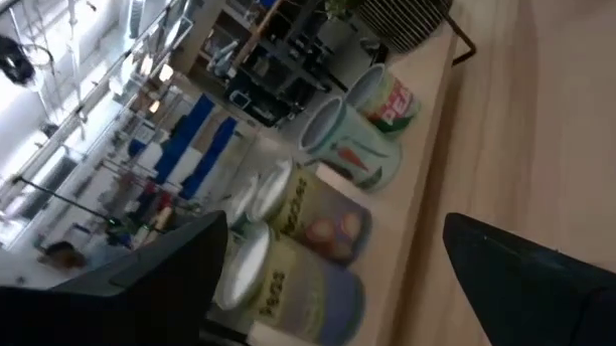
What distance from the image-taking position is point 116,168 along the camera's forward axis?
3586mm

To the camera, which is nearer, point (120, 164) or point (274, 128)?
point (120, 164)

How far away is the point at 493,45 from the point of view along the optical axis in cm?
38.1

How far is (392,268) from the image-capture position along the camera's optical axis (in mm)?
259

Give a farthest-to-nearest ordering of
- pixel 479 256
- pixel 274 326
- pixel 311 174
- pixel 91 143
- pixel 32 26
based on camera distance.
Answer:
pixel 91 143
pixel 32 26
pixel 311 174
pixel 274 326
pixel 479 256

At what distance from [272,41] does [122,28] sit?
6.419ft

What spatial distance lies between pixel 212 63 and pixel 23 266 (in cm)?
284.0

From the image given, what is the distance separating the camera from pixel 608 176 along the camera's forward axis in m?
0.210

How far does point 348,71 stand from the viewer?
133.95 inches

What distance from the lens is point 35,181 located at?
361.1cm

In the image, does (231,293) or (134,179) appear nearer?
(231,293)

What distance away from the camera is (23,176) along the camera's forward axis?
3.552 meters

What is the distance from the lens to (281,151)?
388.3cm

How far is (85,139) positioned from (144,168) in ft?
3.269

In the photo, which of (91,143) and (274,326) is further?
(91,143)

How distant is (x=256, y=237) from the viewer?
254mm

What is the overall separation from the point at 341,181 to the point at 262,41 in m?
3.565

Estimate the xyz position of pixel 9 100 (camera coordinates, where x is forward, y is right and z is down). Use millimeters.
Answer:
(3333, -3028, -741)

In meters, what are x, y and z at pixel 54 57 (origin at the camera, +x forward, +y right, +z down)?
(3.525, -2.727, -1.242)

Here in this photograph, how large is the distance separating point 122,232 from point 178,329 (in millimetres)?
2645

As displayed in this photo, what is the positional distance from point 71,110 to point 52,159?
63.9 centimetres

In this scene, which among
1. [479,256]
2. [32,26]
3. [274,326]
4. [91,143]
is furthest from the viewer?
[91,143]

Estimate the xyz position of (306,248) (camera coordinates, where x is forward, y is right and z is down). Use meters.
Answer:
(0.266, -0.001, 0.062)
